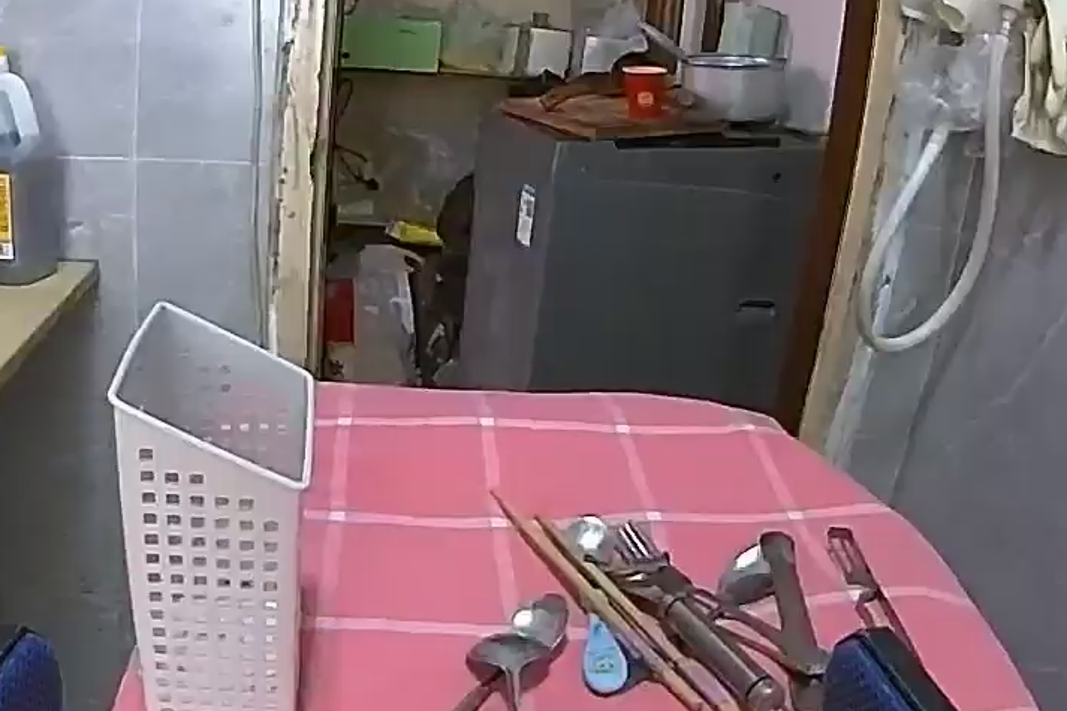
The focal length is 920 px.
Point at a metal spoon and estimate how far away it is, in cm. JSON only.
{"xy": [503, 662], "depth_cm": 44.0}
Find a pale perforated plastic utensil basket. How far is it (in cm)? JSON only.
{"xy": [213, 412], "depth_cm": 44.5}
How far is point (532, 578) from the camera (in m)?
0.535
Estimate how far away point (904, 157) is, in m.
1.001
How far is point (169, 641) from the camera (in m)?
0.367
